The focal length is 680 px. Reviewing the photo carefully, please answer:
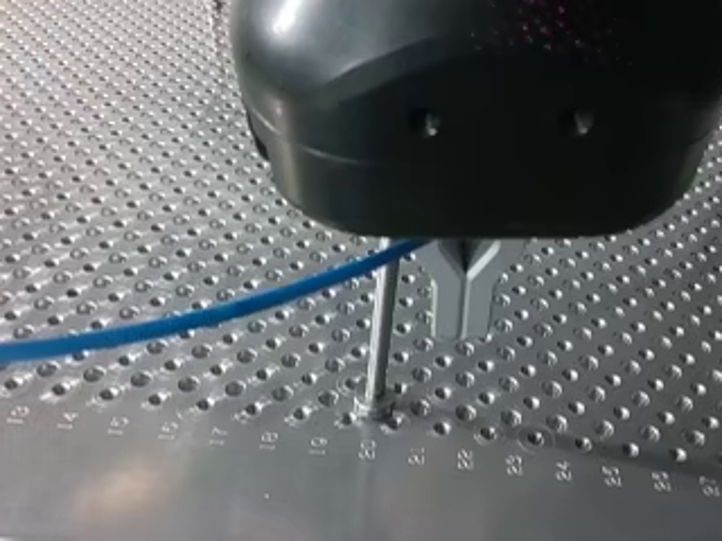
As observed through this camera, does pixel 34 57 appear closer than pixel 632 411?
No

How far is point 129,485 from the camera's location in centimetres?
25.9

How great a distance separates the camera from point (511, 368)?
315mm

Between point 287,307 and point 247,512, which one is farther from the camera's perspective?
point 287,307

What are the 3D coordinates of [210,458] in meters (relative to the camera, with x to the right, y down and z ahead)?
(-0.058, 0.073, 0.269)

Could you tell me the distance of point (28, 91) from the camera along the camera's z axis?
1.671ft

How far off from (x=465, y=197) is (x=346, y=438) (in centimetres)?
20.7

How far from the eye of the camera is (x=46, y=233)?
14.91 inches

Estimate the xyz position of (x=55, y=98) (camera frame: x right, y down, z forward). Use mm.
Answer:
(-214, -121, 505)

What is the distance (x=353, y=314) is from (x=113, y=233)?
14.2 centimetres

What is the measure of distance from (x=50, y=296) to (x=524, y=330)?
0.230 m

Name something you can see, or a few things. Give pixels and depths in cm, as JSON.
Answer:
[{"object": "thin post", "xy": [382, 339], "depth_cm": 26.7}]

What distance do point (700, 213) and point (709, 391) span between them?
167 mm

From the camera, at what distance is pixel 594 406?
299 mm

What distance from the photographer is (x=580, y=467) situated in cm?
27.3

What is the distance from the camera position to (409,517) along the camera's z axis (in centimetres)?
25.2

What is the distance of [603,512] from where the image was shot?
0.256m

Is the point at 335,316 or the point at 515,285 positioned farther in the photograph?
the point at 515,285
